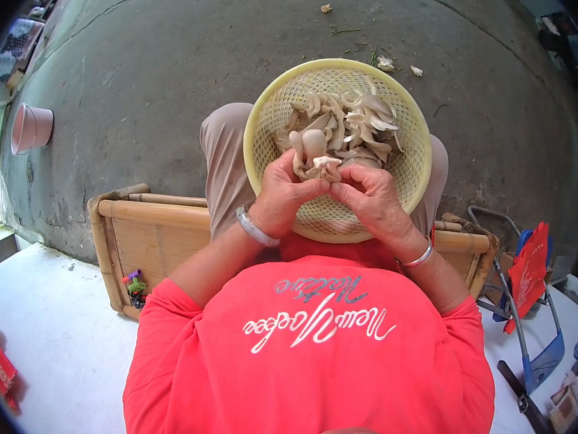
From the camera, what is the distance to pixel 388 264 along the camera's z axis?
12.93 inches

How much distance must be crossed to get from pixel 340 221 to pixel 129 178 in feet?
3.032

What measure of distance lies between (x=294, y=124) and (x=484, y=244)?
0.680m

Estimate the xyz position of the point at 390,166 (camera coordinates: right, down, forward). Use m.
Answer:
(0.191, -0.097, 0.384)

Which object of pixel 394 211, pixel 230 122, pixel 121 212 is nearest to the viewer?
pixel 394 211

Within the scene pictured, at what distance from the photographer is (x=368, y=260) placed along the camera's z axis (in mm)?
324

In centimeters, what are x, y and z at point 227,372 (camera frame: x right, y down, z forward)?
(-5.4, 13.4, 15.4)

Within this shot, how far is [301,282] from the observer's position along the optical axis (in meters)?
0.210

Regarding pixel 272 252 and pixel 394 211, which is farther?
pixel 272 252

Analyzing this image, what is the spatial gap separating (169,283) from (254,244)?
0.134m

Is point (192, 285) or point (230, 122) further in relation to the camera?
point (230, 122)

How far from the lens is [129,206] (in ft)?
1.654

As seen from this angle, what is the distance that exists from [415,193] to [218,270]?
0.311m

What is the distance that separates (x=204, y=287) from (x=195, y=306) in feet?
0.098

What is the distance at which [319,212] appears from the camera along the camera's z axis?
15.53 inches

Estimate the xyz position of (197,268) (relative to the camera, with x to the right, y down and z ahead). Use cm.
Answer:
(-12.0, 6.7, 26.9)

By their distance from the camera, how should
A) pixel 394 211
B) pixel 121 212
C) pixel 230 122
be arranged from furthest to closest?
pixel 121 212 > pixel 230 122 > pixel 394 211

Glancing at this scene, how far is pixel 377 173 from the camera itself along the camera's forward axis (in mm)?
253

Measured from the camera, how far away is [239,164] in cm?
33.1

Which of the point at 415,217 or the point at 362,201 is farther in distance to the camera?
the point at 415,217

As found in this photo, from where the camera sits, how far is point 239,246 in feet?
0.906

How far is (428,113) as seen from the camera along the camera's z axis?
2.317 ft

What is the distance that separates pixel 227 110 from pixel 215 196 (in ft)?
0.475
